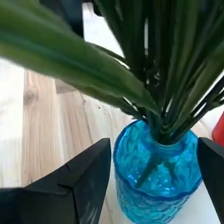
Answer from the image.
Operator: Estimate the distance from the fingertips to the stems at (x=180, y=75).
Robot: 5 cm
